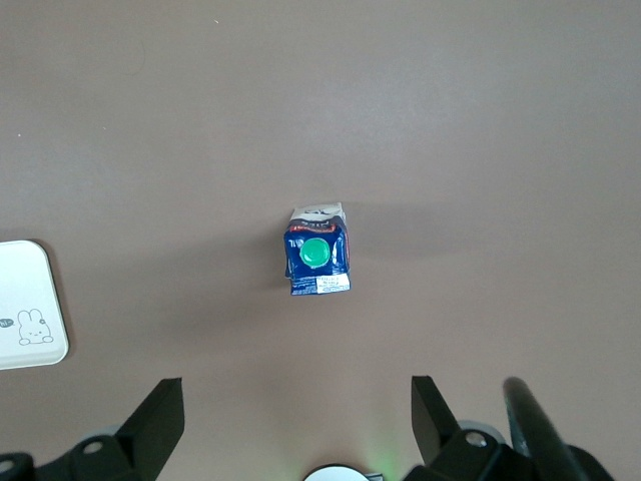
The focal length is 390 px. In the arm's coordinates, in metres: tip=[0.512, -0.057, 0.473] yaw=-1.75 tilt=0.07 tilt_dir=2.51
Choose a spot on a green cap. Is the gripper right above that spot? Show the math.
Green cap: pixel (314, 251)
Where the gripper would land: (317, 252)
Offset right in the image ≈ -0.003 m
Offset up in the image ≈ 0.002 m
Image right, in the arm's axes = (cos(yaw), sin(yaw)) = (cos(-1.75), sin(-1.75)) = (-0.178, -0.984)
Image up, in the arm's axes = (-sin(yaw), cos(yaw)) = (0.984, -0.178)
Move = offset right × image right + offset up × image up = -0.003 × (-0.178, -0.984) + 0.002 × (0.984, -0.178) = (0.003, 0.003) m
Goal = tip + move = (0.512, -0.057) + (0.003, 0.003) = (0.515, -0.054) m
Length of the move = √(0.003² + 0.003²) = 0.004 m
Lined up (within 0.02 m)? 0.004 < 0.02, so yes
